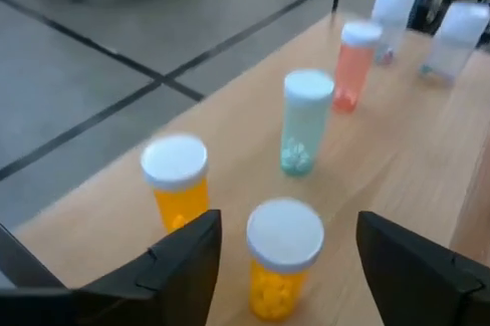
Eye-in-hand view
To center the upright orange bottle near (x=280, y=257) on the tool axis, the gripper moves 0.5 cm left and 0.7 cm down.
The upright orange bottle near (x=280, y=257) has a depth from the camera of 10.5 cm.
